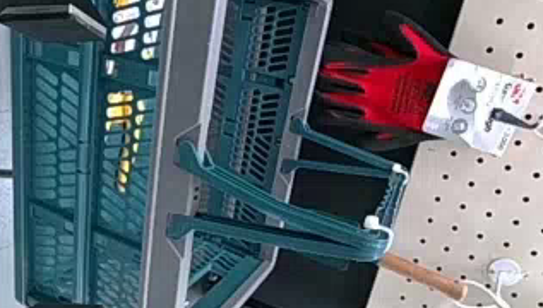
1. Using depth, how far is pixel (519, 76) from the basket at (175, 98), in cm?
Approximately 34.4cm.
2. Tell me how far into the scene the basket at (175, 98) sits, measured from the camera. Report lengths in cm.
Approximately 20.6cm.
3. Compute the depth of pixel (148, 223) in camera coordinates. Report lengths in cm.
Approximately 22.5cm.
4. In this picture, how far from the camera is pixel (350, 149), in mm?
Approximately 368mm.
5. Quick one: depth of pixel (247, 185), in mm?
Approximately 204mm.
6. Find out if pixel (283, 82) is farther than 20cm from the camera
Yes.
